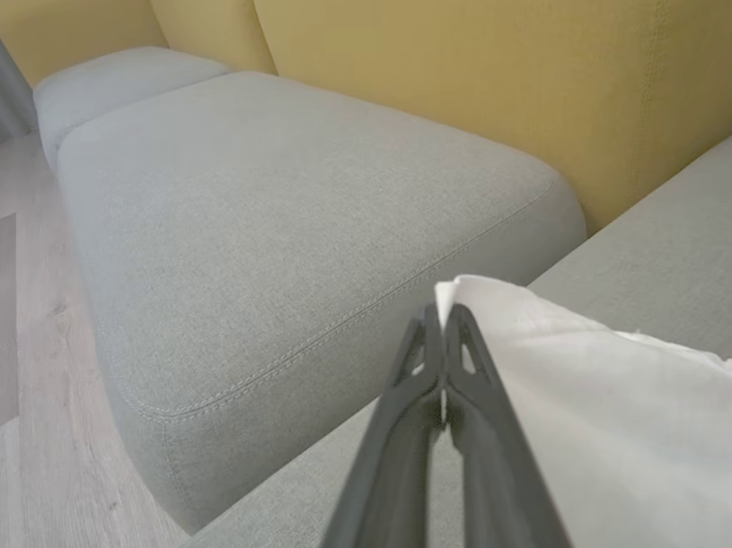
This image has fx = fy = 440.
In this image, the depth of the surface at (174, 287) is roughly 47 centimetres.
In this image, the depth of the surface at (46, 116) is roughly 146 centimetres.
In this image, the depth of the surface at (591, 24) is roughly 46 centimetres.
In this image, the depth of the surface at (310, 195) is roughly 54 centimetres.
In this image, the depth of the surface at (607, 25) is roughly 45 centimetres.
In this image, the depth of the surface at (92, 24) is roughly 211 centimetres.
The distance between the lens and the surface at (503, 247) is 47 centimetres.
